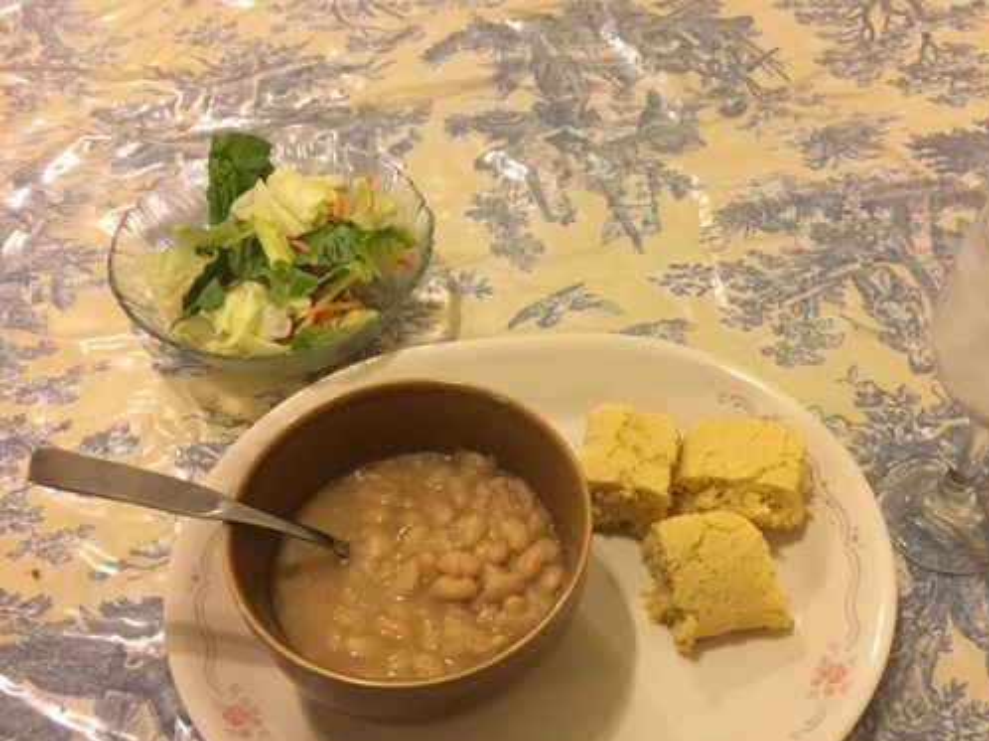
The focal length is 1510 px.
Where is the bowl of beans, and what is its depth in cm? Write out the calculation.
Location: (416, 547)
Opposite edges: (253, 630), (578, 463)
Size in pixels = √((578 − 253)² + (630 − 463)²) = 365 px
True size ≈ 13.8 cm
Depth = focal length × true size ÷ size in pixels = 1510 × 13.8 ÷ 365 = 57.1 cm
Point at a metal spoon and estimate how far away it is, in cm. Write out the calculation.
Location: (161, 493)
Opposite edges: (30, 457), (348, 549)
Size in pixels = √((348 − 30)² + (549 − 457)²) = 331 px
True size ≈ 11.9 cm
Depth = focal length × true size ÷ size in pixels = 1510 × 11.9 ÷ 331 = 54.3 cm
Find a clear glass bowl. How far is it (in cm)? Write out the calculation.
Location: (191, 211)
Opposite edges: (112, 283), (433, 223)
Size in pixels = √((433 − 112)² + (283 − 223)²) = 327 px
True size ≈ 15.2 cm
Depth = focal length × true size ÷ size in pixels = 1510 × 15.2 ÷ 327 = 70.2 cm
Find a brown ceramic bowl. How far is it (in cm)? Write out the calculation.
Location: (378, 440)
Opposite edges: (267, 646), (533, 412)
Size in pixels = √((533 − 267)² + (646 − 412)²) = 354 px
True size ≈ 13.5 cm
Depth = focal length × true size ÷ size in pixels = 1510 × 13.5 ÷ 354 = 57.6 cm
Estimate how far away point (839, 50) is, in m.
0.827
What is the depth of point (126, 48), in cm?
82.6
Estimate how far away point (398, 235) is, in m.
0.678
